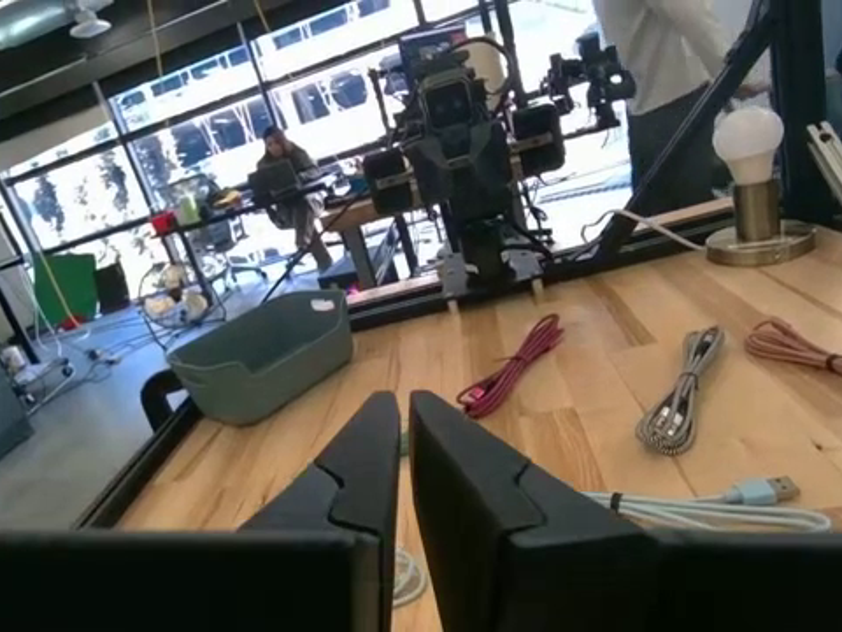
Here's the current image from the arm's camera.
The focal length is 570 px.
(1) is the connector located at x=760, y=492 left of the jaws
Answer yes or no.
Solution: no
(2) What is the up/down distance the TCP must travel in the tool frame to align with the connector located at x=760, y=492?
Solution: 13.8 cm down
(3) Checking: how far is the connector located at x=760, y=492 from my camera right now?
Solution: ~30.9 cm
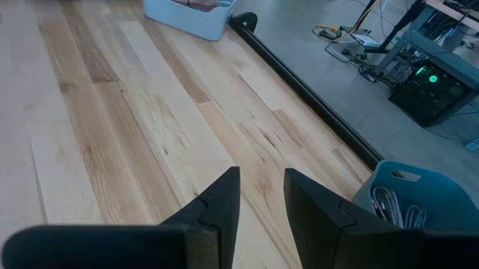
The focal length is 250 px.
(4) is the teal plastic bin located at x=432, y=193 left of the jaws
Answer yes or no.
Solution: no
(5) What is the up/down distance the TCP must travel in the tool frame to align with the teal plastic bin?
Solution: 15.1 cm down
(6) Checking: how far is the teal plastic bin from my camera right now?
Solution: ~36.1 cm
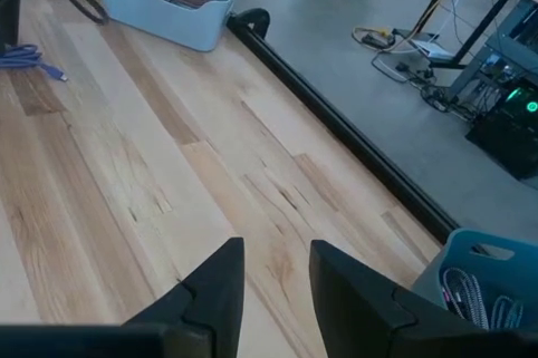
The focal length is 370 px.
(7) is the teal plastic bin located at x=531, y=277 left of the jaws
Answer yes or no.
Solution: no
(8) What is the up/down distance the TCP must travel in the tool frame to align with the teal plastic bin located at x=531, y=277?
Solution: 15.1 cm down
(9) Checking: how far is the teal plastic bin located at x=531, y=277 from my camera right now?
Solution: ~36.1 cm
